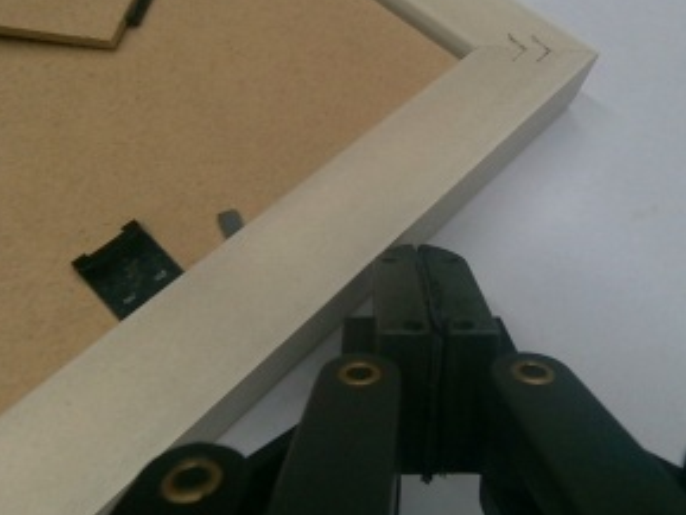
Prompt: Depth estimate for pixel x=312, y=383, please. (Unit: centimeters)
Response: Looks like 9.5 cm.

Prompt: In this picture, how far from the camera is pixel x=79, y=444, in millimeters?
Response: Roughly 81 mm.

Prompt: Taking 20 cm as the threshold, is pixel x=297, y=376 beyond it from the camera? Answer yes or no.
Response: no

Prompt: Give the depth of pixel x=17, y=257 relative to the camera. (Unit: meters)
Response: It's about 0.102 m away.

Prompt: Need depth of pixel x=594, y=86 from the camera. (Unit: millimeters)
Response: Looks like 147 mm.

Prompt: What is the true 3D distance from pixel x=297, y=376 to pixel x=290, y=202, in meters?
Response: ~0.033 m

